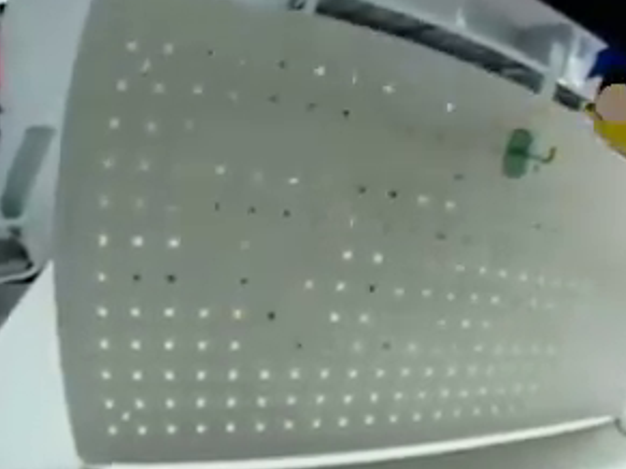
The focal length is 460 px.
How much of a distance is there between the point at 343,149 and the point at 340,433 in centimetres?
25.0

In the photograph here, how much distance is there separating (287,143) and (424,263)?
0.493 feet

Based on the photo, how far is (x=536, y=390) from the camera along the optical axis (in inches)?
17.85

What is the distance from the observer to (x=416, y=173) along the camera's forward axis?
1.126 ft

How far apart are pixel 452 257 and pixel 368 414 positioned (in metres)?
0.163

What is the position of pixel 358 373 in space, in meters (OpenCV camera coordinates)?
(0.037, 0.118, 0.378)

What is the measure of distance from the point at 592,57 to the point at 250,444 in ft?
11.940

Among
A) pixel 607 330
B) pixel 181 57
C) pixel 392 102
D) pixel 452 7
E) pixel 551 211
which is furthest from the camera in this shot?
pixel 452 7

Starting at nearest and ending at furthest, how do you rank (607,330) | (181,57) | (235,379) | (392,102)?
1. (181,57)
2. (392,102)
3. (235,379)
4. (607,330)

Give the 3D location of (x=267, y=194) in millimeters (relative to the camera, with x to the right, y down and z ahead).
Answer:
(-32, -28, 320)

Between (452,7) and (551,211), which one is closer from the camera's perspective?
(551,211)

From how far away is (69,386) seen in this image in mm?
310

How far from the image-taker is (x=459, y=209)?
1.186ft

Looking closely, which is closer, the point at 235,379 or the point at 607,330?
the point at 235,379

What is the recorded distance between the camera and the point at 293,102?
30.7 centimetres

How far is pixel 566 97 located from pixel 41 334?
3.091 metres

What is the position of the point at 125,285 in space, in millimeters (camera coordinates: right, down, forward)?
(-134, 28, 307)

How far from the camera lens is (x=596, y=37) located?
122.25 inches

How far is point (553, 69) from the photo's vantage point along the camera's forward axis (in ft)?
8.181

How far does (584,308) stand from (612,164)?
16.6 cm

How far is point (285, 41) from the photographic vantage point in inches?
11.56

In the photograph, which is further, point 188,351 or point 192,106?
point 188,351

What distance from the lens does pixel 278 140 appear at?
1.023 feet
